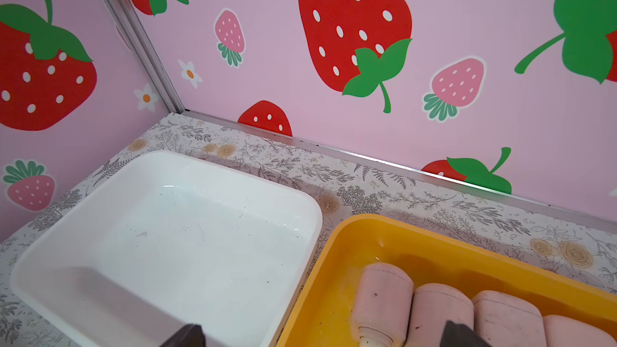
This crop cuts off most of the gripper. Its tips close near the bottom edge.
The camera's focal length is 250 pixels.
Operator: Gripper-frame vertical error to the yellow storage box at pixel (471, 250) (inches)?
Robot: 3.5 inches down
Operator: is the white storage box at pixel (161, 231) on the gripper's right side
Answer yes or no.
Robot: No
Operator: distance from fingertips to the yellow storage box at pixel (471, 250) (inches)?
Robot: Approx. 10.0 inches
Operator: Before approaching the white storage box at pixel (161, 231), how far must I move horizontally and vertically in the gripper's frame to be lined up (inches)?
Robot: 10.5 inches left, 5.7 inches down
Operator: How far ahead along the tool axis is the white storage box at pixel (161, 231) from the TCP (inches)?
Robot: Approx. 11.2 inches
